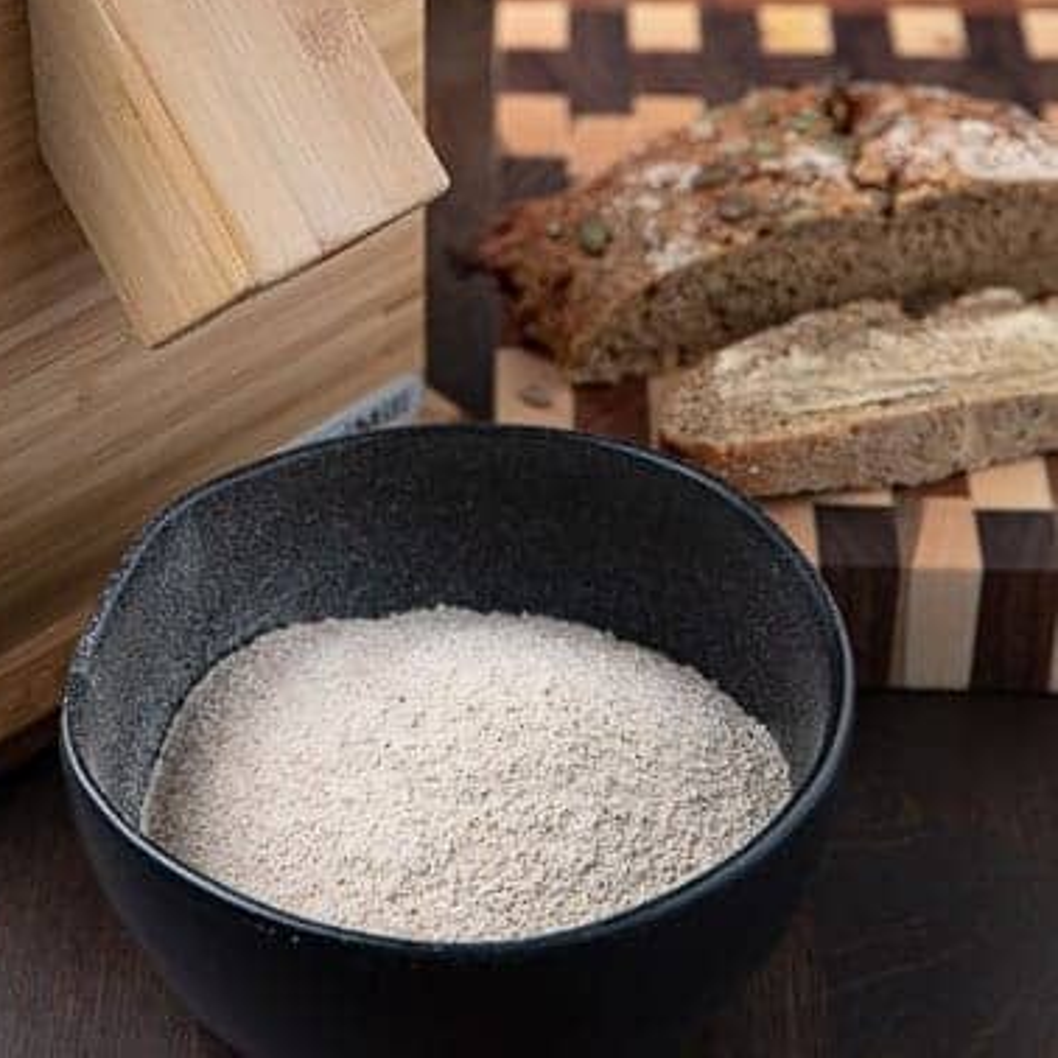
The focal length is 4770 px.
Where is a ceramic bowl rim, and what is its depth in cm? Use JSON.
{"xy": [491, 944], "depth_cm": 82.2}
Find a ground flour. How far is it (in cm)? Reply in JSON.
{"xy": [457, 773], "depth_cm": 89.6}
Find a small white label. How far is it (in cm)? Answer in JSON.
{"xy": [373, 412], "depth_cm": 101.6}
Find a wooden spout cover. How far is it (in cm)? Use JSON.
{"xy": [200, 57], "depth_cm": 87.5}
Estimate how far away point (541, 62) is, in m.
1.159
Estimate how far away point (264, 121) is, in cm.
87.5
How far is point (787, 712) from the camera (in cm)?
90.8
